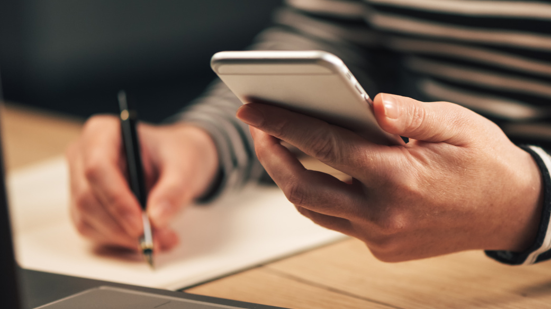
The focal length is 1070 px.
What is the depth value of the black pen at (136,171)?
A) 33.6 cm B) 15.5 cm C) 73.1 cm
=> C)
What does the black pen at (136,171) measure across?
=> 1.0 cm.
Could you estimate how far the white smartphone at (303,87) is from the camera?
A) 92.2 cm B) 51.0 cm C) 166.6 cm D) 28.2 cm
=> B)
